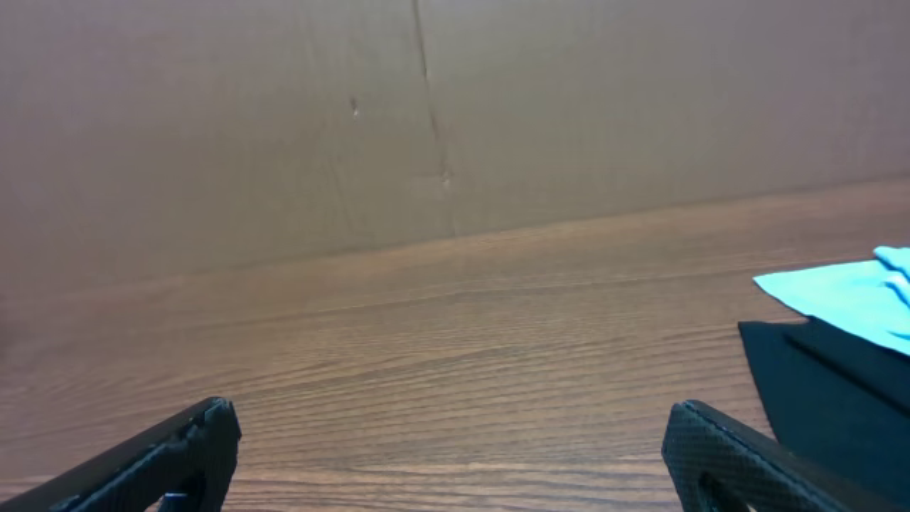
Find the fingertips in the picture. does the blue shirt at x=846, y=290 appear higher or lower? higher
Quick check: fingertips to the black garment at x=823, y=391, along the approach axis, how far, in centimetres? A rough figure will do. 16 cm
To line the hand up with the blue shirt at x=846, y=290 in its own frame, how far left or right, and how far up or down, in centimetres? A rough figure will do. right by 33 cm, then down by 11 cm
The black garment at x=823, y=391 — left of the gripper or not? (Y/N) N
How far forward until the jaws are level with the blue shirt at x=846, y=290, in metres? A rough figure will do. 0.26 m
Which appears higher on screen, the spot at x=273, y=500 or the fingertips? the fingertips
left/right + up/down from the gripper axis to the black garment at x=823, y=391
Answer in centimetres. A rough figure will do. right by 24 cm, then down by 13 cm
